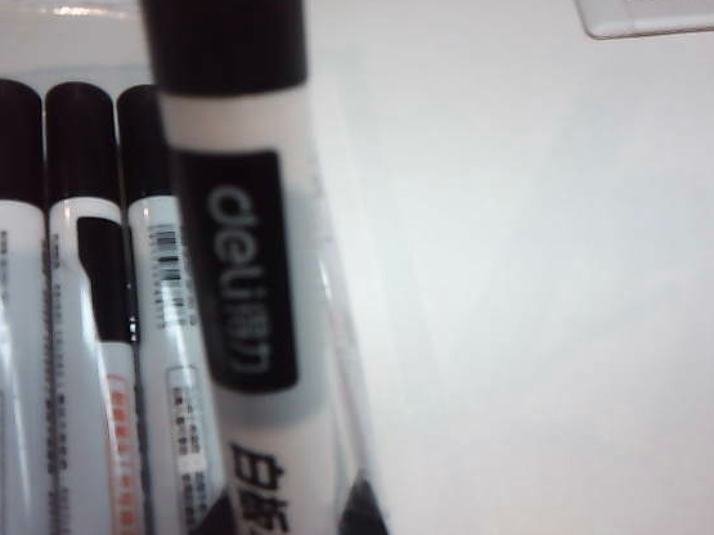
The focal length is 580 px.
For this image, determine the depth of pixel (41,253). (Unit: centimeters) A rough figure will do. 13 centimeters
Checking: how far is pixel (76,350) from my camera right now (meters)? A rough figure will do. 0.12 meters
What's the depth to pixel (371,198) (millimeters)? 155 millimeters
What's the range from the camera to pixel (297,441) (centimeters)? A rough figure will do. 7 centimeters
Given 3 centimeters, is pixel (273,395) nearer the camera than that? no
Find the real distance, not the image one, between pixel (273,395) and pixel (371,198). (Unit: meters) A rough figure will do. 0.10 meters
